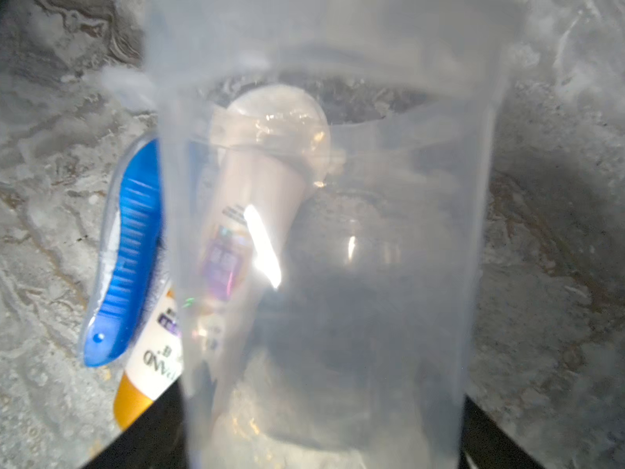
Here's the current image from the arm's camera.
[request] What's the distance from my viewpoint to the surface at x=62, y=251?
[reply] 5.2 inches
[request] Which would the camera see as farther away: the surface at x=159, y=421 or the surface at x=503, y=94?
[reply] the surface at x=503, y=94
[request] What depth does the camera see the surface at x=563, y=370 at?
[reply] 4.8 inches
